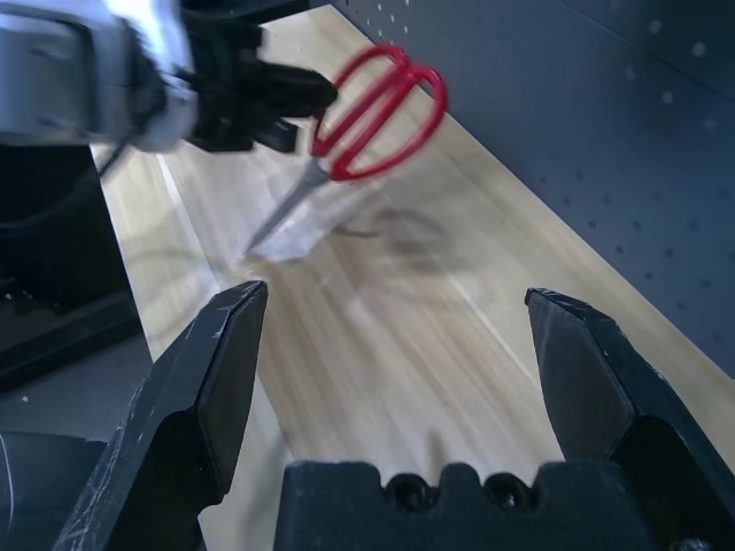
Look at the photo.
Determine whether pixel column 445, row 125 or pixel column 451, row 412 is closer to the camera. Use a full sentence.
Looking at pixel column 445, row 125 and pixel column 451, row 412, the camera sits closer to pixel column 451, row 412.
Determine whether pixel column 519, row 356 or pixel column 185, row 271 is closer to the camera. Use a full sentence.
Looking at pixel column 519, row 356 and pixel column 185, row 271, the camera sits closer to pixel column 519, row 356.
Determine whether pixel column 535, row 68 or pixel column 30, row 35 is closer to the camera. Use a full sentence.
Looking at pixel column 535, row 68 and pixel column 30, row 35, the camera sits closer to pixel column 30, row 35.
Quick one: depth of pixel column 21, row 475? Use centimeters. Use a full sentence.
As far as I can tell, pixel column 21, row 475 is 29.5 centimetres from the camera.
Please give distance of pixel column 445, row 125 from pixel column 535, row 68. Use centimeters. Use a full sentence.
As the crow flies, pixel column 445, row 125 to pixel column 535, row 68 is 10.8 centimetres.
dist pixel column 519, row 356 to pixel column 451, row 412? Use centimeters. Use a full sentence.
The actual distance between pixel column 519, row 356 and pixel column 451, row 412 is close to 5.4 centimetres.
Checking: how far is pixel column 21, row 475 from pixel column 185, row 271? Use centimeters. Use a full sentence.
Pixel column 185, row 271 lies at a distance from pixel column 21, row 475 of about 16.8 centimetres.
